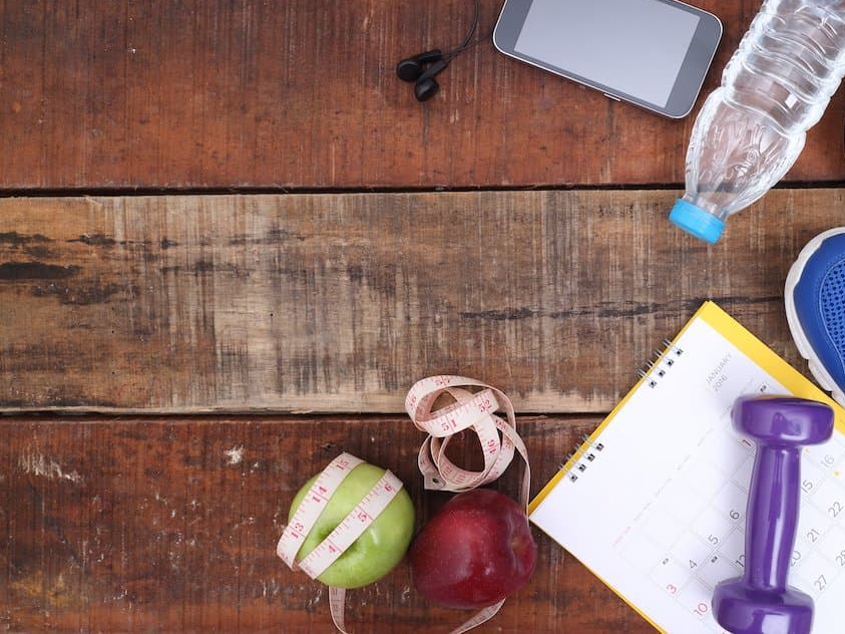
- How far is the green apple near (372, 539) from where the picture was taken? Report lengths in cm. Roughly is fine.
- 57 cm.
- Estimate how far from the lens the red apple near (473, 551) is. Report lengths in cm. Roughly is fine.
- 56 cm.
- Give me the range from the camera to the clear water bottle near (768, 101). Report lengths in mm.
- 611 mm.
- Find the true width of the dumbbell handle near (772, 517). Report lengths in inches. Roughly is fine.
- 1 in.
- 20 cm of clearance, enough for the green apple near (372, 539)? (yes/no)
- Yes.
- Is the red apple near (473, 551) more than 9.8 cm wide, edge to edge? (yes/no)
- No.
